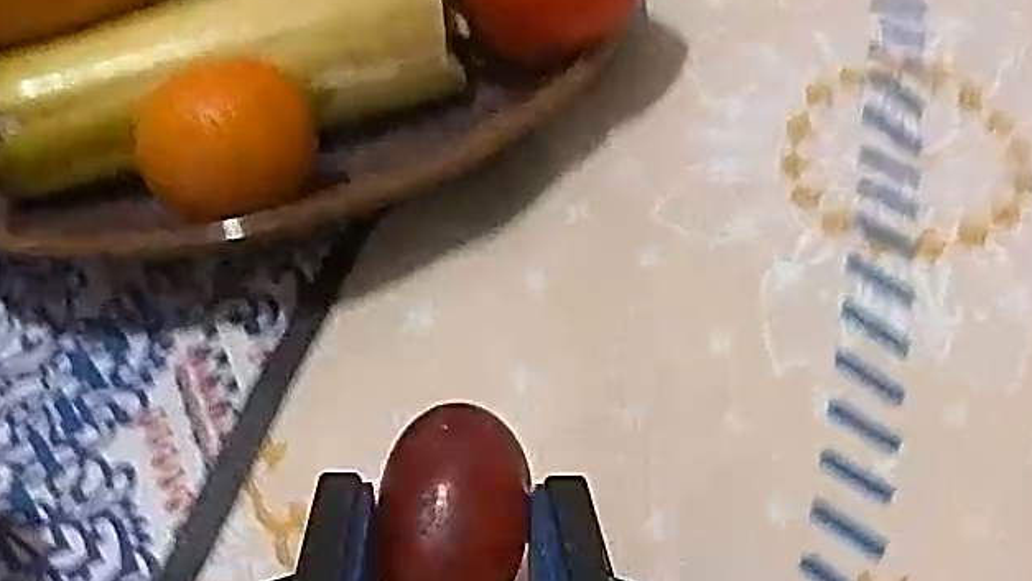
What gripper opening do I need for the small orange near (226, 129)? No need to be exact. Approx. 3 cm
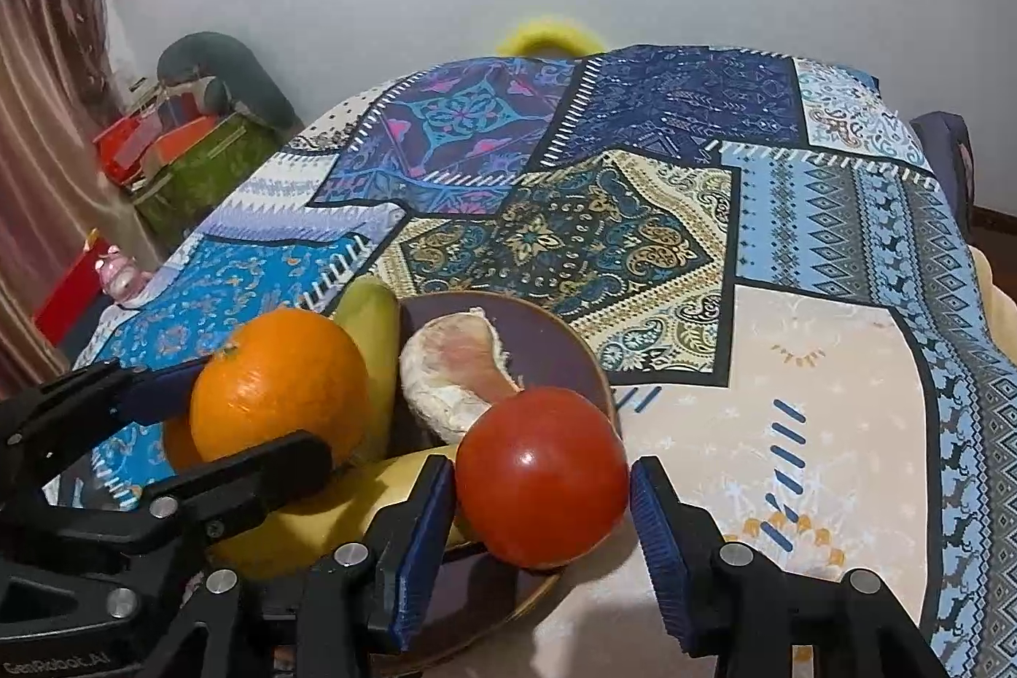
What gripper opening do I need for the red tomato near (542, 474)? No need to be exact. Approx. 4 cm
